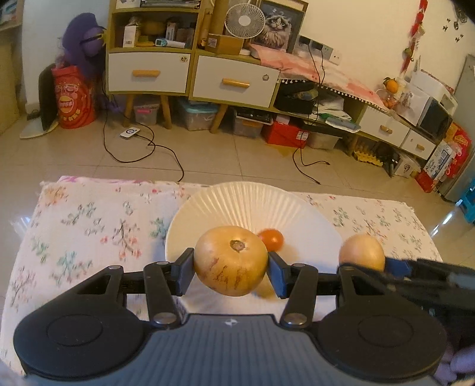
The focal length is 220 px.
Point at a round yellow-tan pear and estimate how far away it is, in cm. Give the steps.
Position in the image: (231, 260)
Edge pixels: (196, 244), (263, 275)
Size in the image = sqrt((263 - 196)**2 + (275 - 244)**2) = 74 px
Actual size ~ 4.7 cm
Depth = focal length * actual size / size in the image = 220 * 4.7 / 74 = 14.0 cm
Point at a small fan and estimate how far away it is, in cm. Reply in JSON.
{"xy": [244, 20], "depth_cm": 73.7}
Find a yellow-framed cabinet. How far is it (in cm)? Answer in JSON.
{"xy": [187, 74], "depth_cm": 80.4}
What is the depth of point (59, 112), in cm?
82.2
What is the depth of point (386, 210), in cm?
39.2
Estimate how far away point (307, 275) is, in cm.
9.3
